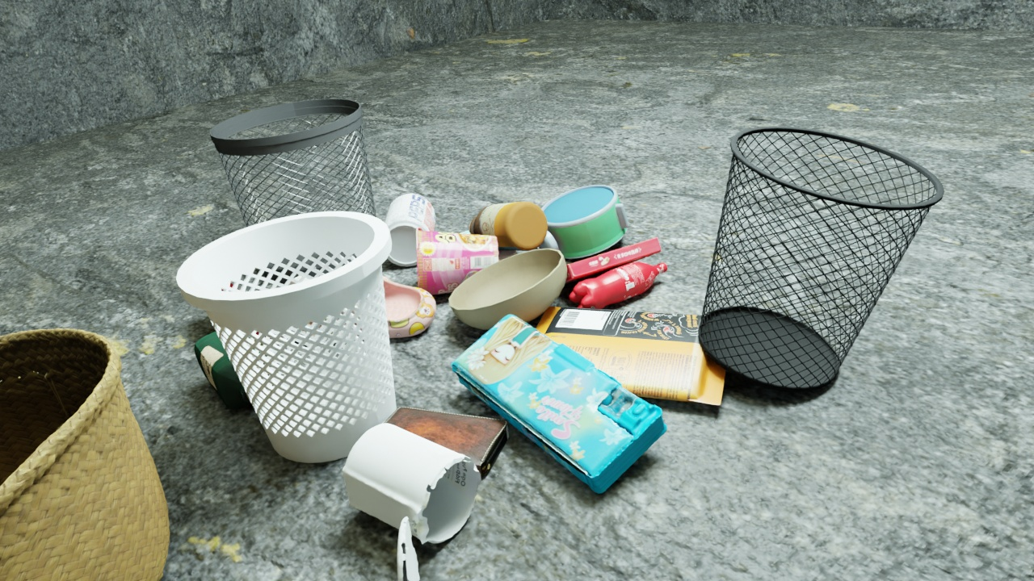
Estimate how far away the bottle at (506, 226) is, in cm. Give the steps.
Endpoints: (469, 226), (547, 225)
Real size: about 11.3 cm
Apparent size = sqrt((547 - 469)^2 + (226 - 225)^2) = 78 px
Focal length: about 740 px
Depth = focal length * real size / apparent size = 740 * 11.3 / 78 = 107.2 cm
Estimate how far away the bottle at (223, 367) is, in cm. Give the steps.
Endpoints: (202, 336), (239, 409)
Real size: about 9.2 cm
Apparent size = sqrt((239 - 202)^2 + (409 - 336)^2) = 82 px
Depth = focal length * real size / apparent size = 740 * 9.2 / 82 = 83.0 cm
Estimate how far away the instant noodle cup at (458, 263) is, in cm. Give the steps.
Endpoints: (417, 259), (498, 259)
Real size: about 11.1 cm
Apparent size = 498 - 417 = 81 px
Depth = focal length * real size / apparent size = 740 * 11.1 / 81 = 101.4 cm
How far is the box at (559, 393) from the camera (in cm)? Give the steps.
Endpoints: (481, 335), (637, 460)
Real size: about 19.5 cm
Apparent size = sqrt((637 - 481)^2 + (460 - 335)^2) = 200 px
Depth = focal length * real size / apparent size = 740 * 19.5 / 200 = 72.2 cm
